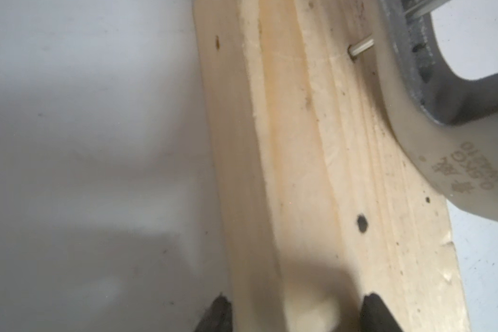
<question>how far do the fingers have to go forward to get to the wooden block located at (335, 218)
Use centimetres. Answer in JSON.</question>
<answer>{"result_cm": 1.2}</answer>
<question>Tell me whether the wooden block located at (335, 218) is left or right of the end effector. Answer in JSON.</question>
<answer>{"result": "right"}</answer>
